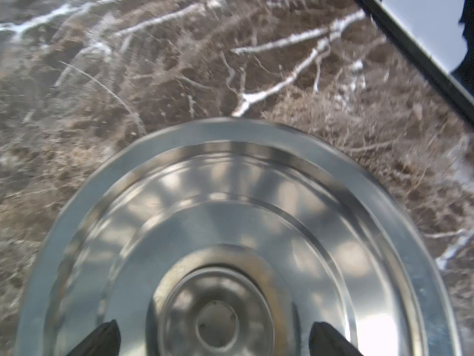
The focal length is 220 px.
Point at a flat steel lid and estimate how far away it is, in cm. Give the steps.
Position in the image: (206, 193)
Endpoints: (37, 257), (431, 257)
Size in pixels = 431 - 37 = 394 px
Real size ≈ 25.0 cm
Depth = focal length · real size / size in pixels = 220 · 25.0 / 394 = 14.0 cm
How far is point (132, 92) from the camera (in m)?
0.185
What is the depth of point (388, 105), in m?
0.167
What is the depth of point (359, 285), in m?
0.123
